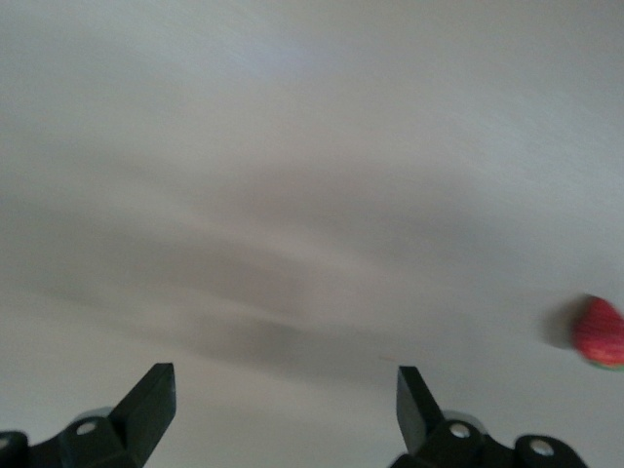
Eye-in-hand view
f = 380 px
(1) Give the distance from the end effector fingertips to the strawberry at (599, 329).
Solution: That's about 17.9 centimetres.
